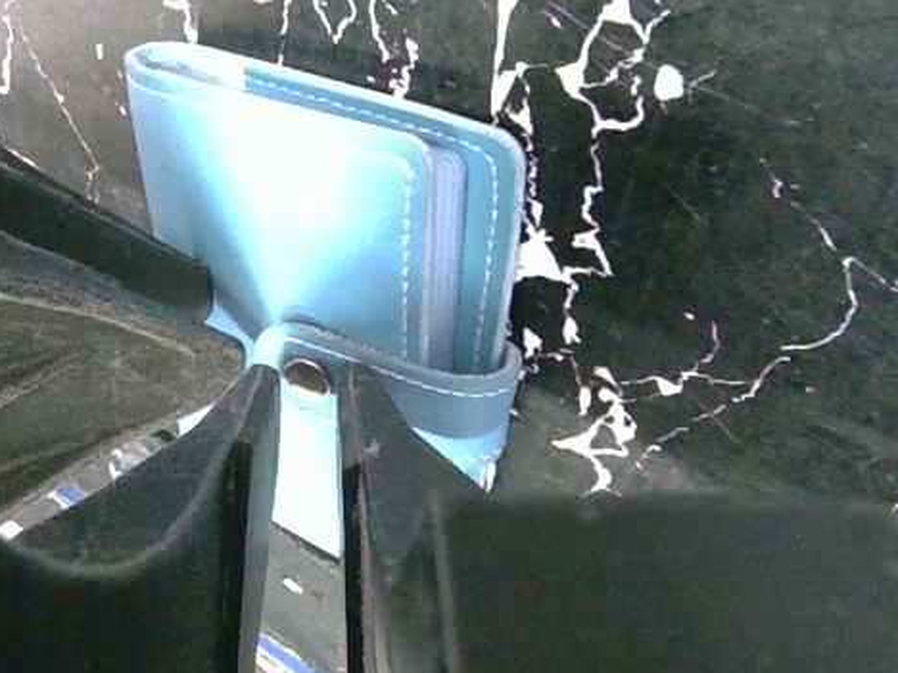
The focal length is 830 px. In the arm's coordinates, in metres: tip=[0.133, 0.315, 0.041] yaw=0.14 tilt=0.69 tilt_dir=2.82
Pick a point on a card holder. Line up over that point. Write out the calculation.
Card holder: pixel (330, 188)
Spot straight below the gripper: (315, 370)
Gap right in the picture ≈ -0.002 m
Gap up in the picture ≈ 0.033 m
Picture right, in the arm's axes = (cos(yaw), sin(yaw)) = (cos(0.14), sin(0.14)) = (0.990, 0.140)
Picture up, in the arm's axes = (-sin(yaw), cos(yaw)) = (-0.140, 0.990)
Move = gap right × picture right + gap up × picture up = -0.002 × (0.990, 0.140) + 0.033 × (-0.140, 0.990) = (-0.007, 0.032) m
Target = tip + move = (0.133, 0.315) + (-0.007, 0.032) = (0.126, 0.347) m
Length of the move = √((-0.007)² + 0.032²) = 0.033 m
Lined up already (within 0.02 m)? 0.033 ≥ 0.02, so no
